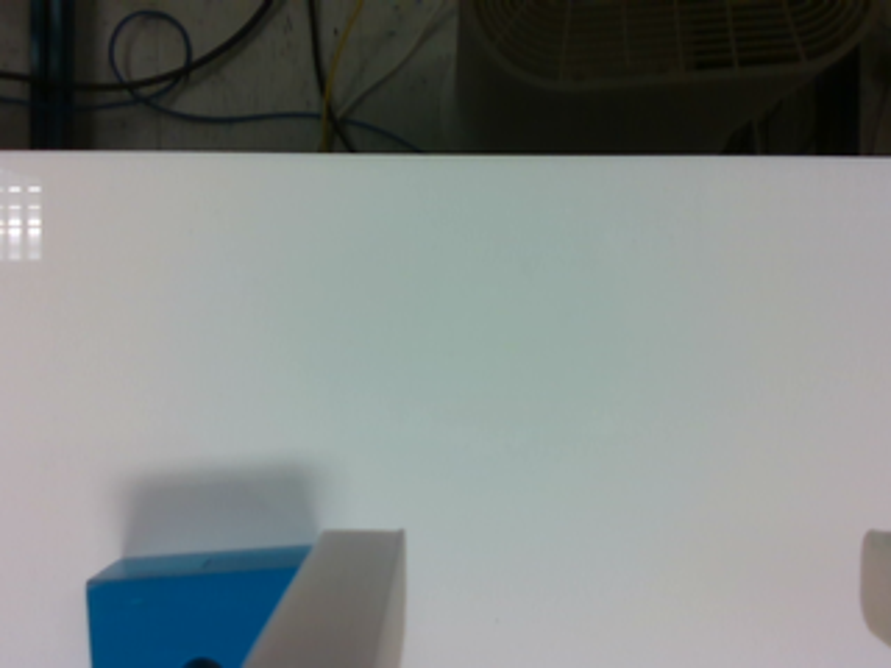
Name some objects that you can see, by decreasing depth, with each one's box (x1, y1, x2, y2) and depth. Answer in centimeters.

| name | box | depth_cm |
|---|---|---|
| black cable | [306, 0, 356, 153] | 121.4 |
| black cable | [0, 0, 276, 92] | 120.8 |
| blue box | [86, 546, 312, 668] | 27.2 |

